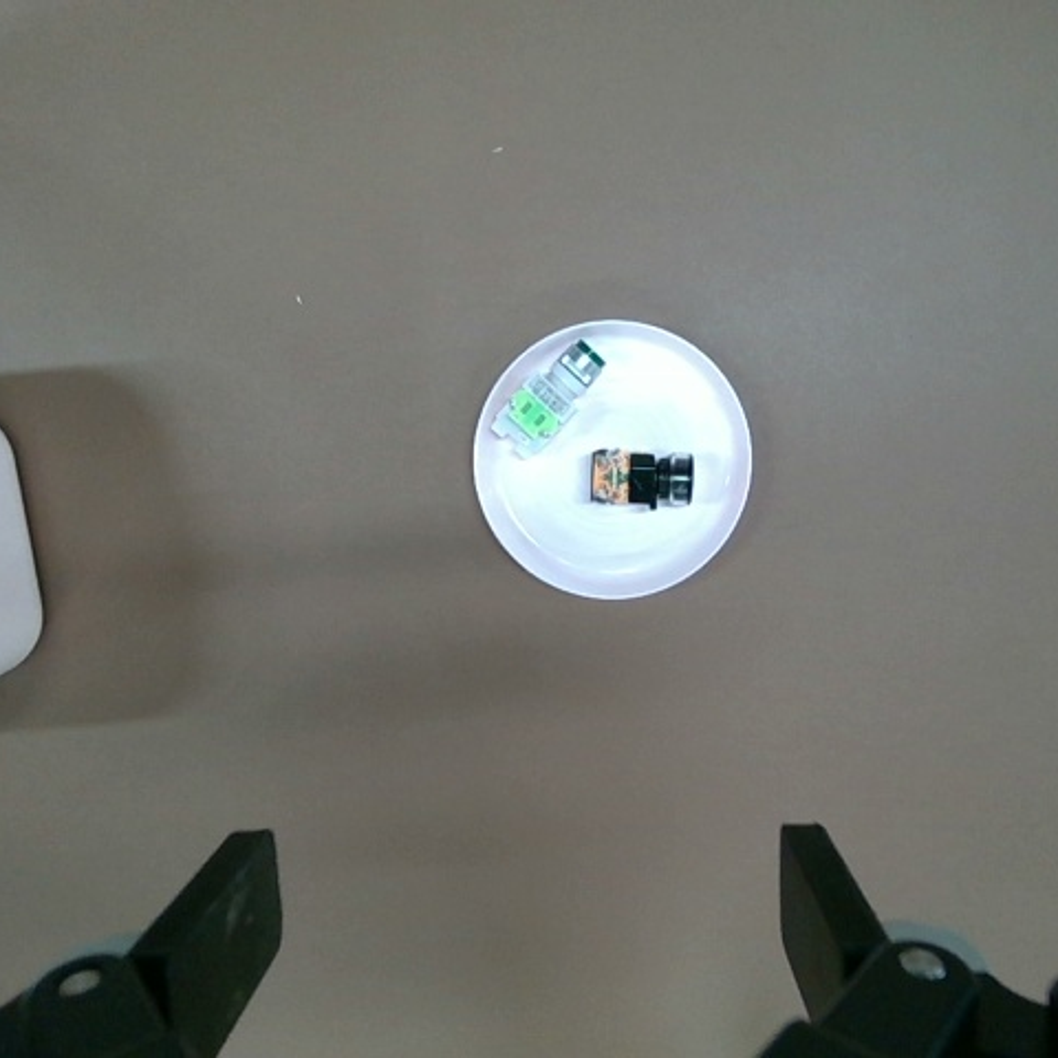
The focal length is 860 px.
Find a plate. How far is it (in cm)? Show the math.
Pixel: (660, 397)
Edge pixels: (612, 320), (612, 598)
Size in pixels = 598 − 320 = 278 px
Actual size ≈ 18.6 cm
Distance from the camera = focal length × actual size / size in pixels = 860 × 18.6 / 278 = 57.5 cm
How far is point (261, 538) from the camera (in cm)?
60.6
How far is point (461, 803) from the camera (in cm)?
62.4
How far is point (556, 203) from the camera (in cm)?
56.5
